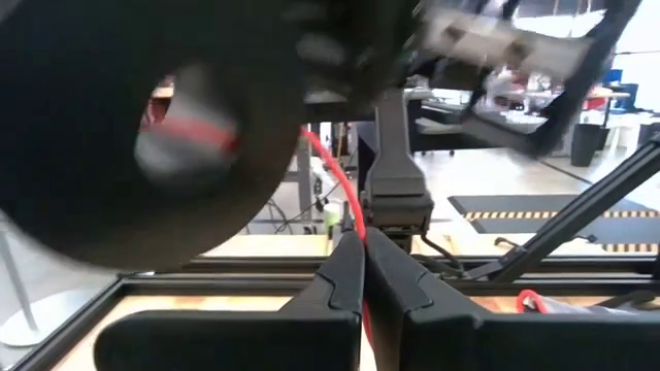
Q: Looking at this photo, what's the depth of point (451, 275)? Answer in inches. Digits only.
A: 17.2
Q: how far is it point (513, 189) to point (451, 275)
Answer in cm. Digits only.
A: 281.3
